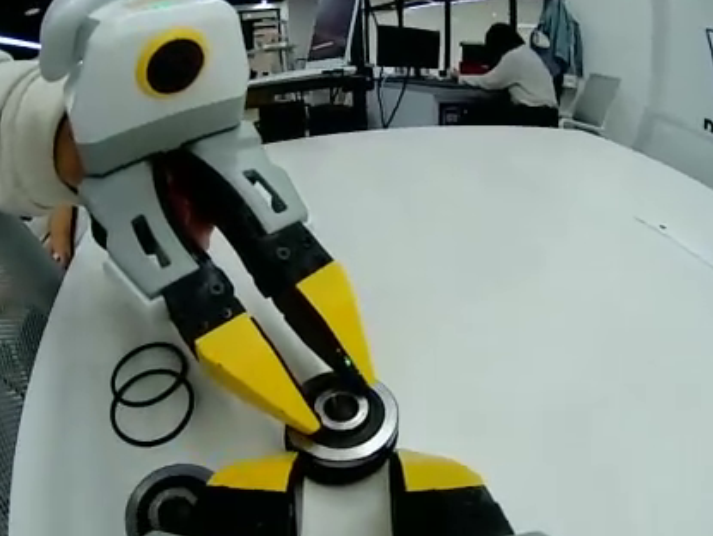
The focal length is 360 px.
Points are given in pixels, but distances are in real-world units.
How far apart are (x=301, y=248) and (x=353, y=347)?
43mm

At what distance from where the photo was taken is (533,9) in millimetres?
2454

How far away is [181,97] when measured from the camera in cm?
11.4

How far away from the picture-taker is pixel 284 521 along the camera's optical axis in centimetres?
6.8

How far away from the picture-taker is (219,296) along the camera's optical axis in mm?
116

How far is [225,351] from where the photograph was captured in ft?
0.357

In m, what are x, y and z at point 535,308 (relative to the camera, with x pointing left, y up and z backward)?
(-0.108, -0.023, -0.200)

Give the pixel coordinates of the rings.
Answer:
(153, 394)

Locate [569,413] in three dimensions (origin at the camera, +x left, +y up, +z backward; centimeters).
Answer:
(-9.7, -6.4, -13.5)

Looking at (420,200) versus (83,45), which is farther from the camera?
(420,200)

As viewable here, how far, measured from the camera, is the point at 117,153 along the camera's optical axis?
111 millimetres

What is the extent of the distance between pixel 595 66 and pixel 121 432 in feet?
8.404

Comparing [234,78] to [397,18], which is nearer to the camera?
[234,78]

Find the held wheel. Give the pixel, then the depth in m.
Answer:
(346,420), 0.119 m

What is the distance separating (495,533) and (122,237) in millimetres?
145

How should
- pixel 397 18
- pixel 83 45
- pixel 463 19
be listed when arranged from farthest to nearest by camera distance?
pixel 397 18 → pixel 463 19 → pixel 83 45

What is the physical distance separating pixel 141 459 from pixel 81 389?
63mm

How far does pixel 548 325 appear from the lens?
0.187 m

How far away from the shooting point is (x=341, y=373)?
0.135 m
